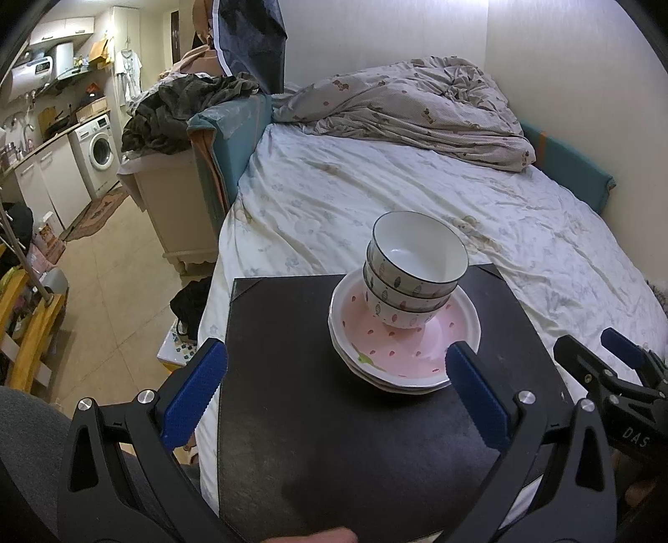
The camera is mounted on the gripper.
By my estimate, the black board located at [376, 437] is 231 mm from the camera.
Looking at the bed located at [397, 201] and the pink plates located at [418, 350], what sits nearer the lens is the pink plates.
For point [205, 137] versus point [538, 207], the deeper object is point [538, 207].
Measured from the camera, point [131, 237] sits behind point [536, 142] by 272 mm.
Looking through the camera, point [311, 50] is about 1108 mm away.
The pink plates located at [418, 350] lie at a distance from the bed located at [397, 201] of about 389 mm.
